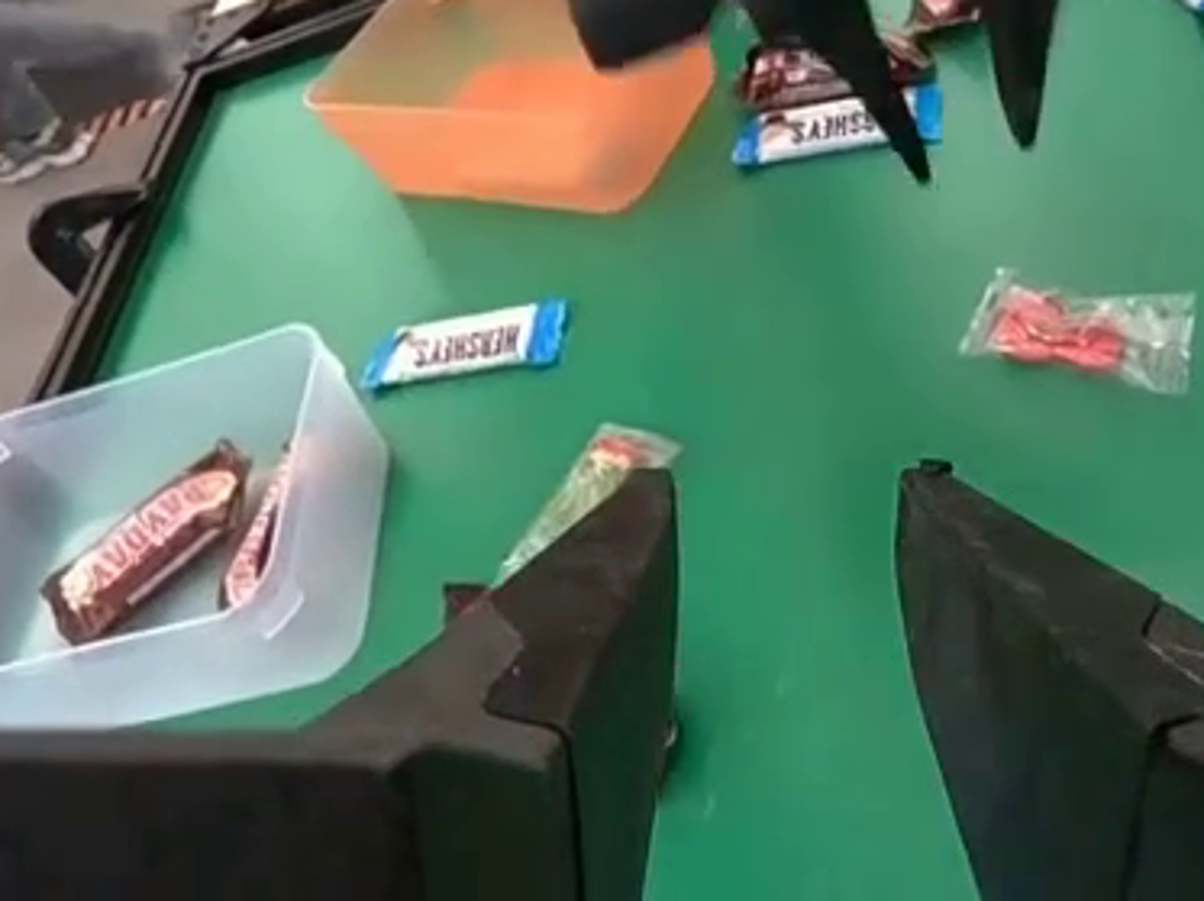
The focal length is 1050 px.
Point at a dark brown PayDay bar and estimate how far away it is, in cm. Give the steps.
Position in the image: (98, 589)
Edge pixels: (56, 622), (247, 472)
Apparent span = sqrt((247 - 56)**2 + (622 - 472)**2) = 243 px
Real span ~ 9.3 cm
Distance from the camera = focal length * real span / apparent span = 1050 * 9.3 / 243 = 40.2 cm
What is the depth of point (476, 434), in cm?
43.2
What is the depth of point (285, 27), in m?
0.744
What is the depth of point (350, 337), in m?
0.500
